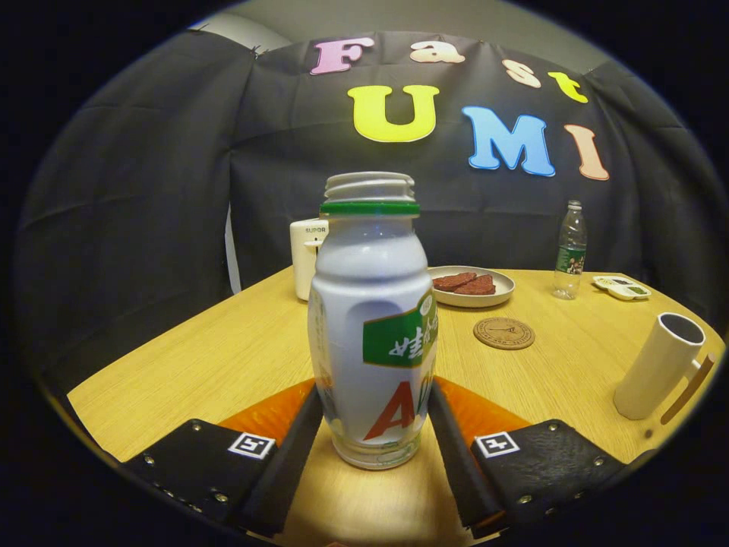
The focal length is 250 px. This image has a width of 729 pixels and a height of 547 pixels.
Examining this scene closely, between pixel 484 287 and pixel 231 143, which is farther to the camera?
pixel 231 143

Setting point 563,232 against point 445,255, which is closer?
point 563,232

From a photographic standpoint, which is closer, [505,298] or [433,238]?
[505,298]

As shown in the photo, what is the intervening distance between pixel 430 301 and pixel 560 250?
1.628ft

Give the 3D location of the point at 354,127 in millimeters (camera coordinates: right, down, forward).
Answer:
(-45, -578, 698)

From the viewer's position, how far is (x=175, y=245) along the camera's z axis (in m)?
0.607

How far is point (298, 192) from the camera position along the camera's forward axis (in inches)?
31.42

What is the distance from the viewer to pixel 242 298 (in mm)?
442

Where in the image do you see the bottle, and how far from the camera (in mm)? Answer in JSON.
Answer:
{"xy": [373, 334], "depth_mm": 86}

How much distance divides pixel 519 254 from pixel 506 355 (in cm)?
61.9

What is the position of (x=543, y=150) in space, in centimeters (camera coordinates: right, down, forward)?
(62.9, -51.4, 58.3)

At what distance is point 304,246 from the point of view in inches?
14.89

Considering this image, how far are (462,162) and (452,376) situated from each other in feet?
2.429

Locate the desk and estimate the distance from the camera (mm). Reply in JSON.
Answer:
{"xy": [221, 357], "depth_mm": 252}

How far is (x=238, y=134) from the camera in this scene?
2.506 ft

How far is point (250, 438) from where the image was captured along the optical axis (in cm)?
6.3

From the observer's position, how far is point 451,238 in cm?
74.5

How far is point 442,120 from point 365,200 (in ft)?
2.728

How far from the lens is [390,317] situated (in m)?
0.086
